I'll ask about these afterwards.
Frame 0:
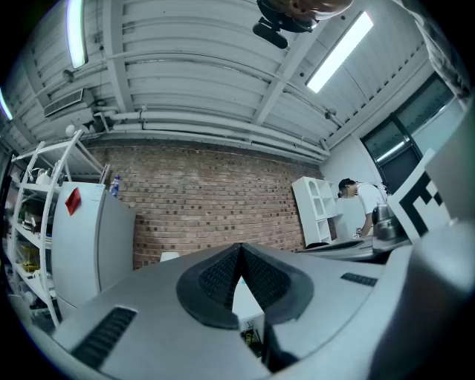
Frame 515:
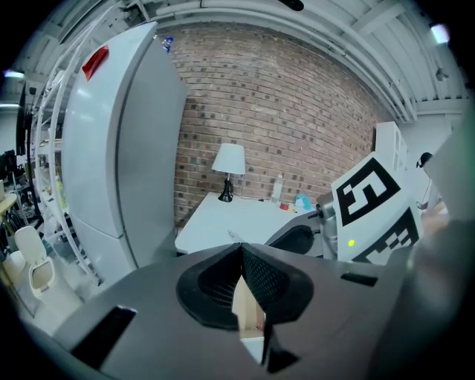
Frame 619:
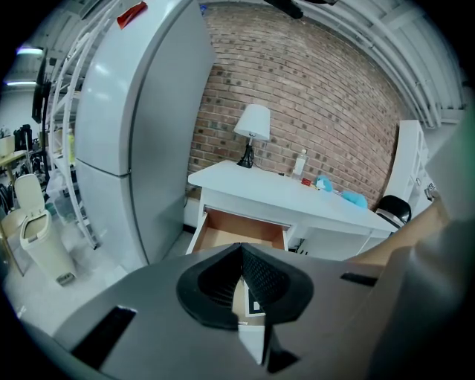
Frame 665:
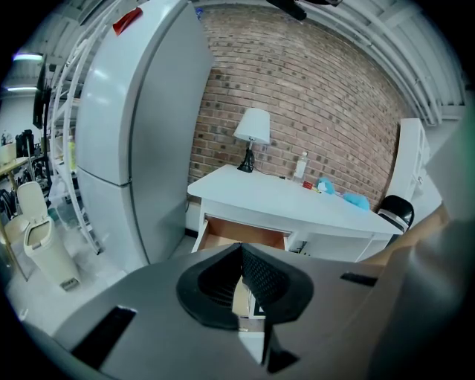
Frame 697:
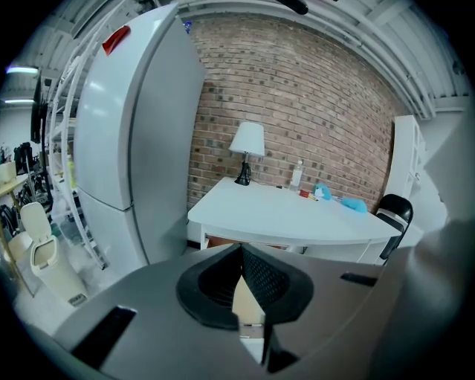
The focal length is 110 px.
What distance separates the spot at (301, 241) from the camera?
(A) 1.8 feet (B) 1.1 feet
B
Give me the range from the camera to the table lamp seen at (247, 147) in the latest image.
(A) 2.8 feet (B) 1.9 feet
B
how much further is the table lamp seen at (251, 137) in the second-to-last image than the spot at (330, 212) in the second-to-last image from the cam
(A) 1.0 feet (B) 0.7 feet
B
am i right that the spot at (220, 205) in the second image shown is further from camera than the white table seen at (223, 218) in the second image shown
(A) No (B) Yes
B
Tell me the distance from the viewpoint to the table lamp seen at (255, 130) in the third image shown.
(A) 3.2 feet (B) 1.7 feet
B
